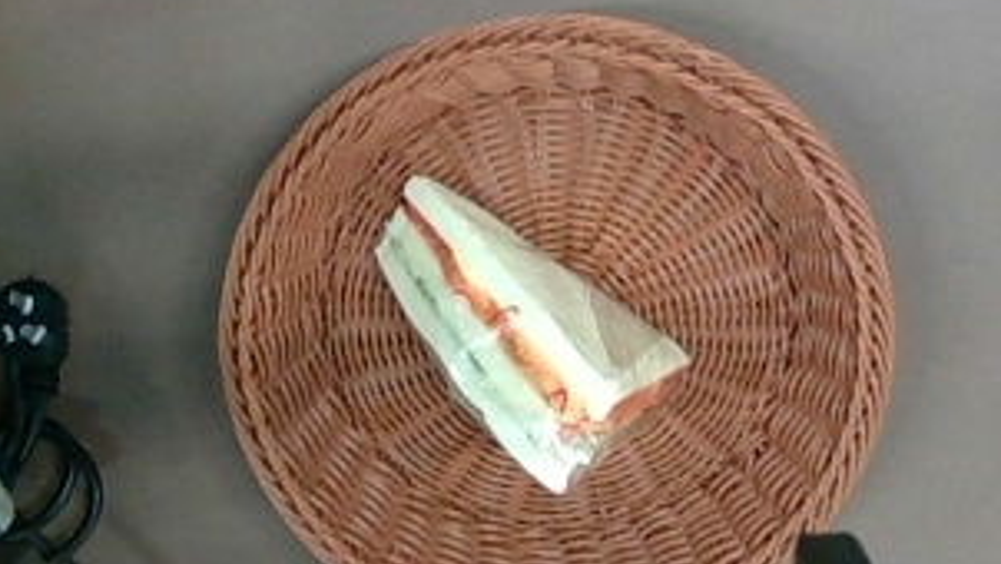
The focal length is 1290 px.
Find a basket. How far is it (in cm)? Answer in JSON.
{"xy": [773, 147], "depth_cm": 54.3}
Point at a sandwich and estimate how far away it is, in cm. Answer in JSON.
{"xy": [528, 330], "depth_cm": 50.9}
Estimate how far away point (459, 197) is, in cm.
56.4
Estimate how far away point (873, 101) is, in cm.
59.2
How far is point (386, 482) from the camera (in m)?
0.608
